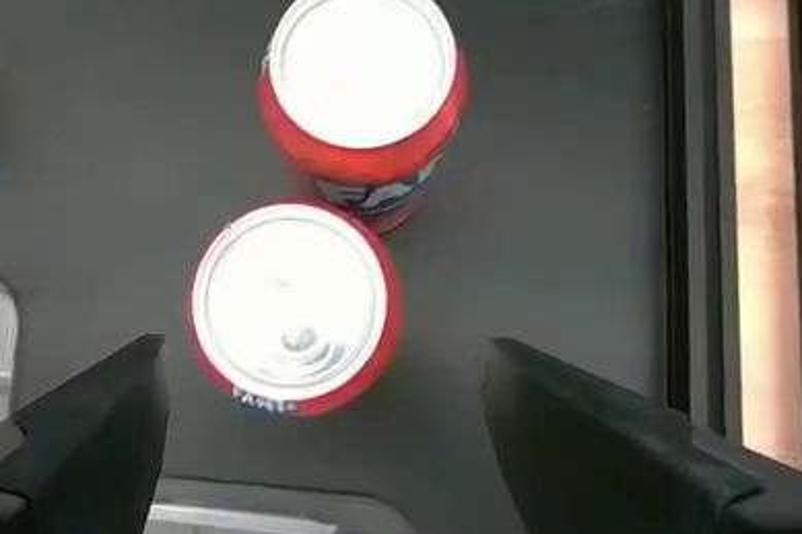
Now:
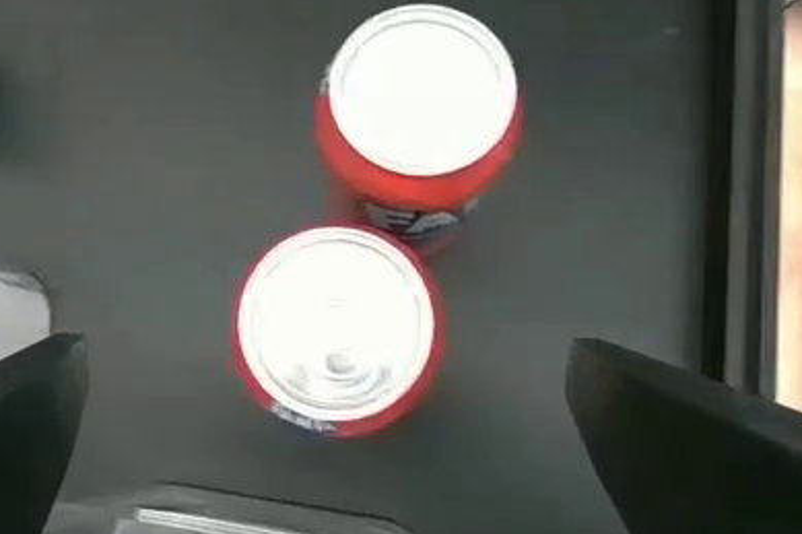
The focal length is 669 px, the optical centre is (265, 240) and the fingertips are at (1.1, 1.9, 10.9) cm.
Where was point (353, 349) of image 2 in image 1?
[309, 327]
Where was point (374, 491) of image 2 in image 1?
[350, 467]
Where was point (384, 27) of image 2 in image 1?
out of view
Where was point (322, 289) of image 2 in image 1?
[274, 270]
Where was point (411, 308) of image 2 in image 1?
[365, 283]
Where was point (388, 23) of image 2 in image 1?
out of view
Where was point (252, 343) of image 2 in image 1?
[208, 330]
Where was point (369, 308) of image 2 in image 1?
[323, 285]
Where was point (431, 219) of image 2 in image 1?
[385, 191]
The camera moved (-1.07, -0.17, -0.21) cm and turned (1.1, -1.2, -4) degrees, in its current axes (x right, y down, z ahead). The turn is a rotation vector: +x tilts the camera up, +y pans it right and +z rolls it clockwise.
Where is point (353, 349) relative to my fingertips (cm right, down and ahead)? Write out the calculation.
Same point in image 1: (309, 327)
Lens distortion: small
Without the rotation = (309, 327) rotated by (-1.1, 1.2, 4) degrees = (317, 344)
Parallax in x = 317 - 353 = -36 px
Pixels from centre = 317 - 265 = 52 px
Depth = (focal length * move right - pixels from centre * move ahead) / parallax = (669 * (-1.07) - 52 * (-0.21)) / (-36) = (-715.83 - (-10.92)) / (-36) = -704.91 / (-36) = 19.6 cm
Right of the camera = (x - centre x) * depth / focal length = (353 - 265) * 19.6 / 669 = 2.6 cm
Down from the camera = (y - centre y) * depth / focal length = (349 - 240) * 19.6 / 669 = 3.2 cm
From the fingertips = (right, down, depth) - fingertips = (2.6, 3.2, 19.6) - (1.1, 1.9, 10.9) = (1.5, 1.3, 8.7) cm
Is that point where the fingertips would close? no
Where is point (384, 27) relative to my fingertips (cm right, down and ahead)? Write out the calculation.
Same point in image 1: out of view, so can't triangulate
Depth ≈ 20.8 cm
Right of the camera = (x - centre x) * depth / focal length = (384 - 265) * 20.8 / 669 = 3.7 cm
Down from the camera = (y - centre y) * depth / focal length = (27 - 240) * 20.8 / 669 = -6.6 cm
From the fingertips = (right, down, depth) - fingertips = (3.7, -6.6, 20.8) - (1.1, 1.9, 10.9) = (2.6, -8.5, 9.9) cm
Is that point where the fingertips would close? no
